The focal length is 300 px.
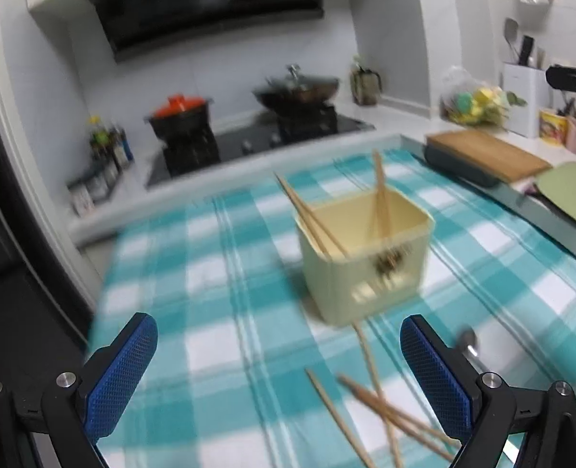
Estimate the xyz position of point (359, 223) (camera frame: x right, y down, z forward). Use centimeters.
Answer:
(11.0, -1.5, 44.9)

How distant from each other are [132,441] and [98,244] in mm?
621

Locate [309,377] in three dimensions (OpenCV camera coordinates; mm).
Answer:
(28, 173, 329)

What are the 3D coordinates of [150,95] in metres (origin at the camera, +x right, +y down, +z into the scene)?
(-0.570, -0.583, 1.050)

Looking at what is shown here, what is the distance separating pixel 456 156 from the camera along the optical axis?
0.636m

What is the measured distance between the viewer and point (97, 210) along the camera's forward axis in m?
0.739

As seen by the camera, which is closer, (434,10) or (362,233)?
(362,233)

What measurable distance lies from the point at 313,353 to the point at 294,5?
4.077 ft

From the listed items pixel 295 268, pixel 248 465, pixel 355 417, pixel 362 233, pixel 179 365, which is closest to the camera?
pixel 248 465

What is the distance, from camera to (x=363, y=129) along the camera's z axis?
907 mm

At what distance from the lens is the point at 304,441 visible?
0.854 feet

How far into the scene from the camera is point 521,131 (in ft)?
2.433

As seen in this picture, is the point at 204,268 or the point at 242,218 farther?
the point at 242,218

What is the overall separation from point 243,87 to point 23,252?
1.055 metres

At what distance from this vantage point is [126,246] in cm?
64.9

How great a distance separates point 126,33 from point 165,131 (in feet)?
1.458

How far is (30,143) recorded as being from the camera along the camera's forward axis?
0.523 m

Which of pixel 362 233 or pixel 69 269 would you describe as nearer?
pixel 362 233

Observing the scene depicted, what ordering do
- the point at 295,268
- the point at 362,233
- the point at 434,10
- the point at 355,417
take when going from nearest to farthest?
the point at 355,417, the point at 362,233, the point at 295,268, the point at 434,10

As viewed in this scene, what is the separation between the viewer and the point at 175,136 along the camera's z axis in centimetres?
88.9

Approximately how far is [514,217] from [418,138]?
1.288 ft

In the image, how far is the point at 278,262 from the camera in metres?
0.519

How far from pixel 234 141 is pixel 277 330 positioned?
796 mm
